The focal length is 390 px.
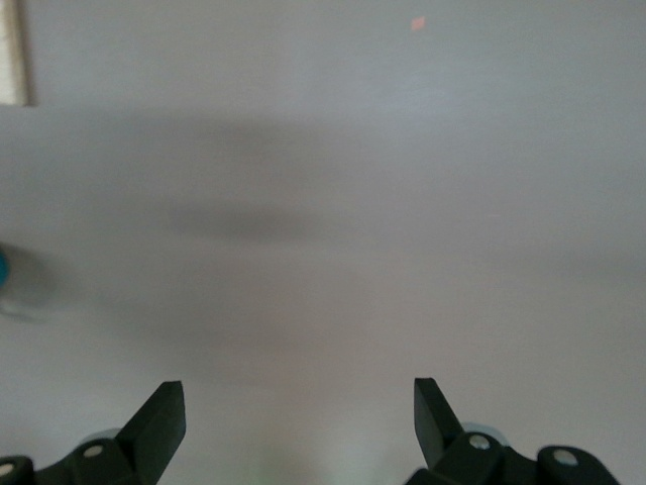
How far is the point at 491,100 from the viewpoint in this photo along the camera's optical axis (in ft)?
1.371

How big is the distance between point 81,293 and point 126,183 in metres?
0.167

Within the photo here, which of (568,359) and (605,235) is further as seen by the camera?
(568,359)

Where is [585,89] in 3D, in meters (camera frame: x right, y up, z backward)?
(0.278, 0.165, -0.412)

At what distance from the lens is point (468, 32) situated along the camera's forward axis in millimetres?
397

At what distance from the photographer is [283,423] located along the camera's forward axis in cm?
57.0

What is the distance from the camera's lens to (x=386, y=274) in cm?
48.8

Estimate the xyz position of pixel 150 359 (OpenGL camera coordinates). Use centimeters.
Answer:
(-24.1, -15.8, -53.5)

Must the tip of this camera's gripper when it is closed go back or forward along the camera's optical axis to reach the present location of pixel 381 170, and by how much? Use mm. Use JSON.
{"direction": "forward", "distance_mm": 281}

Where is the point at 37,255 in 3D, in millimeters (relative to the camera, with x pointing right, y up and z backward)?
(-362, -14, -487)

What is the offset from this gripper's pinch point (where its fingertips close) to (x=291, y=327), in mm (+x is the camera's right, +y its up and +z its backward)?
(-35, -51, -352)

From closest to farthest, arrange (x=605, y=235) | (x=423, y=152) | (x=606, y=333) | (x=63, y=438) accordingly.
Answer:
(x=423, y=152), (x=605, y=235), (x=606, y=333), (x=63, y=438)

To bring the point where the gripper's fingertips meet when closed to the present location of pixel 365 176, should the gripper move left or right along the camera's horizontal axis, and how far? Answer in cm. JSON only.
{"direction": "right", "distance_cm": 5.7}

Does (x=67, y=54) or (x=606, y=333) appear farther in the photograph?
(x=606, y=333)

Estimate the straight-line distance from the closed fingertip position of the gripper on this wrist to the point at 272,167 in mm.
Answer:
322

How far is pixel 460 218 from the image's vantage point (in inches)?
18.21

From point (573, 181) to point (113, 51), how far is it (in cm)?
52.7

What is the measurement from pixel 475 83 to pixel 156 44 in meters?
0.339

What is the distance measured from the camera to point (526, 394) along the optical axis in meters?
0.545

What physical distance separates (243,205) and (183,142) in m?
0.097

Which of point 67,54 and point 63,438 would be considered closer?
point 67,54

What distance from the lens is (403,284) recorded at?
1.615ft

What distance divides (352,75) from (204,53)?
0.517 ft

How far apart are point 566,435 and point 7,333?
2.638 ft

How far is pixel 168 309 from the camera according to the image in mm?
510

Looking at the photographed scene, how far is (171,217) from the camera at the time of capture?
1.536 ft

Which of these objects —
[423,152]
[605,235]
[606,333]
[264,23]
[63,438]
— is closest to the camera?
[264,23]
